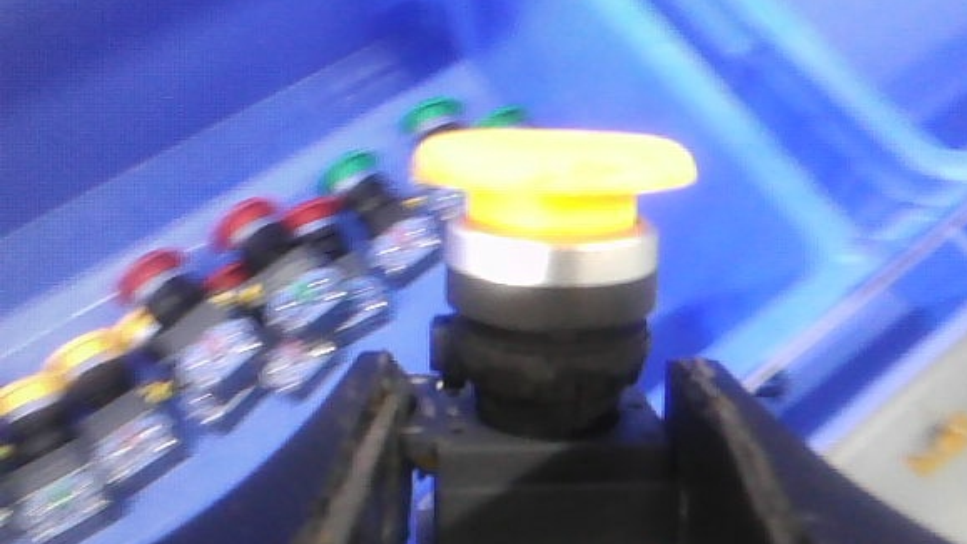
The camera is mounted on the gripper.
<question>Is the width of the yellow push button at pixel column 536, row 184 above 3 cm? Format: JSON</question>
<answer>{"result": false}</answer>
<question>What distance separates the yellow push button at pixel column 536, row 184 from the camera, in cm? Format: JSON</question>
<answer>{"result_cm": 10.0}</answer>
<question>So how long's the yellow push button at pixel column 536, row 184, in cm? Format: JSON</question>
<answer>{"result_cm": 3.4}</answer>
